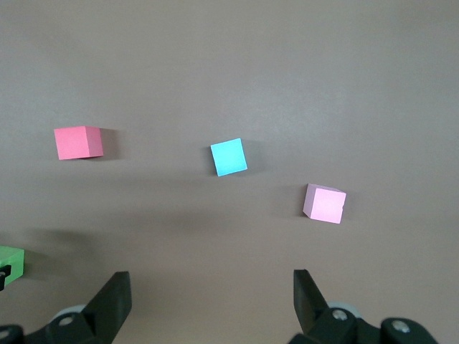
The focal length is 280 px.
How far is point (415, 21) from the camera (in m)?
0.550
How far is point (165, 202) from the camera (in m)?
0.593
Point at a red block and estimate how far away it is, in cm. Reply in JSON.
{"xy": [79, 142], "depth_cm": 51.3}
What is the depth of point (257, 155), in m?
0.581
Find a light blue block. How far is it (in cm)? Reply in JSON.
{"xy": [229, 157], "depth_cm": 52.3}
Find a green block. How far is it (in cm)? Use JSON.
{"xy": [11, 261], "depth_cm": 57.0}
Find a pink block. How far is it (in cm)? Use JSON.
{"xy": [325, 203], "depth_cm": 53.3}
